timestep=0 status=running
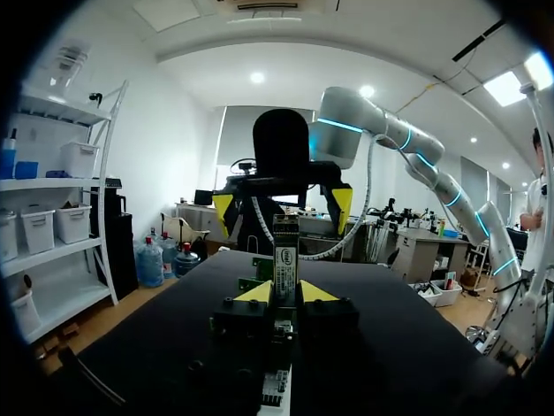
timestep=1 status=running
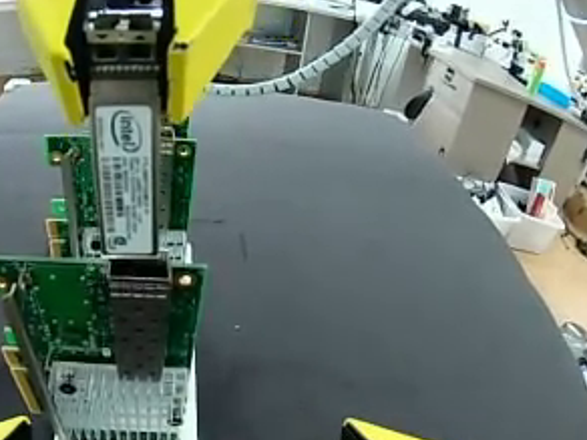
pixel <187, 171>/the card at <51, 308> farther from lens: pixel <187, 171>
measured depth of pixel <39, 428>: 0.18 metres
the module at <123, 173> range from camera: 0.09 metres
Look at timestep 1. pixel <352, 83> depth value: 2.70 metres
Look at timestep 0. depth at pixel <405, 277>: 1.54 metres
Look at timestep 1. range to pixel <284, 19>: 2.65 metres
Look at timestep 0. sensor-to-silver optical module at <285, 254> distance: 0.11 metres
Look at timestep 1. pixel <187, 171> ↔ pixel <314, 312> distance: 0.18 metres
